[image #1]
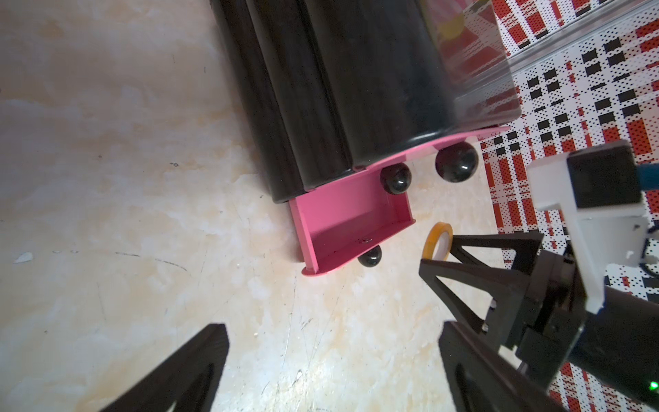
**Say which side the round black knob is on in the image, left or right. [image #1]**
Right

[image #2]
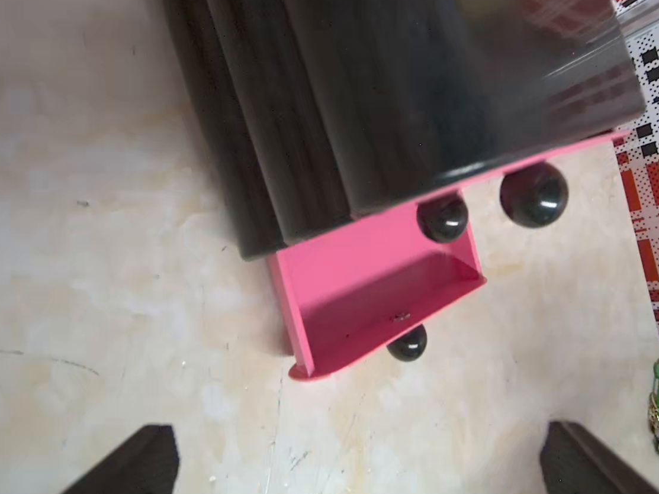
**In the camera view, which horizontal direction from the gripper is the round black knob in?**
Right

